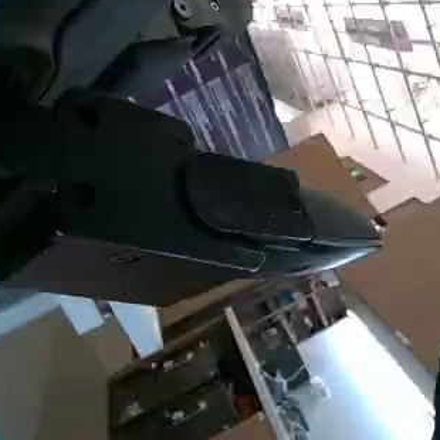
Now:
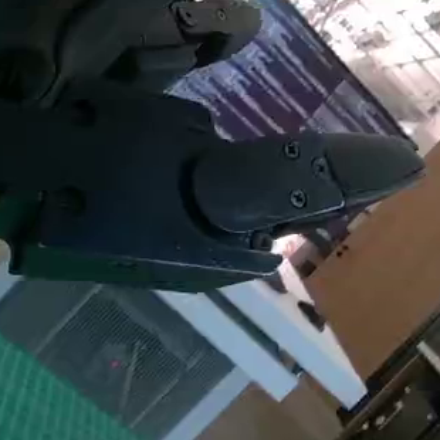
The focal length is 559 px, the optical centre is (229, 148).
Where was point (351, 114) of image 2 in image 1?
[241, 95]
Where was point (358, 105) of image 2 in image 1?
[251, 90]
